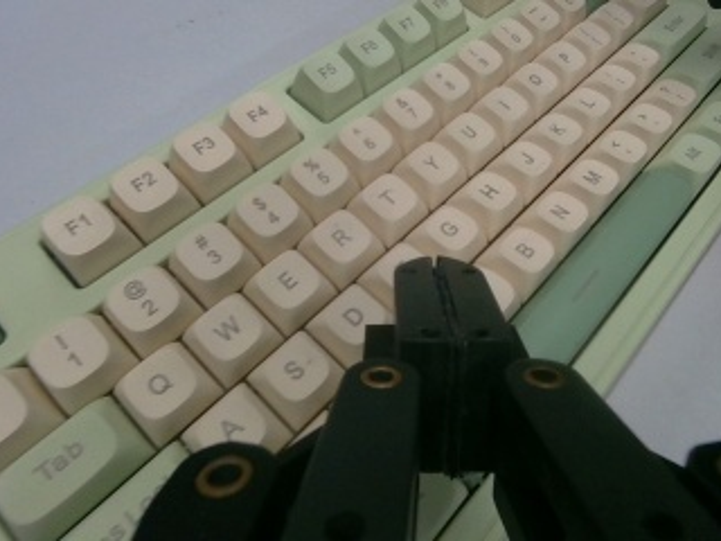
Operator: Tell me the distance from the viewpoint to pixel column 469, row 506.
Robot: 92mm.
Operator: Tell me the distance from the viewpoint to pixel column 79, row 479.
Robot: 101mm.
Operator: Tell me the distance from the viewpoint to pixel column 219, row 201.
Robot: 140mm.
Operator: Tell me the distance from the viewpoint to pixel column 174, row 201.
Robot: 133mm.
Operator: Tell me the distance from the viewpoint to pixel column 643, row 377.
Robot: 145mm.
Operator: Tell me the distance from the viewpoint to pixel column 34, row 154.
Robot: 187mm.
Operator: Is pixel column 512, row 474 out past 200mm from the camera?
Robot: Nope.
